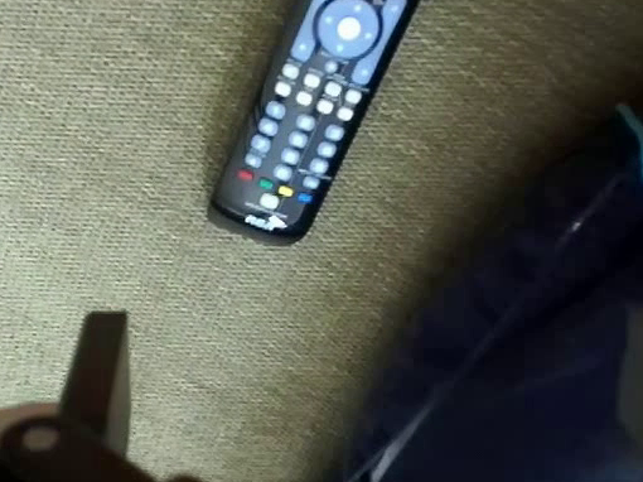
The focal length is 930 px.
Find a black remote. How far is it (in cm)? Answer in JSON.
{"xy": [337, 48], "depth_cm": 39.1}
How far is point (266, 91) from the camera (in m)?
0.407
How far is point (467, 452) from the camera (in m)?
0.387
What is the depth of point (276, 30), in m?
0.414
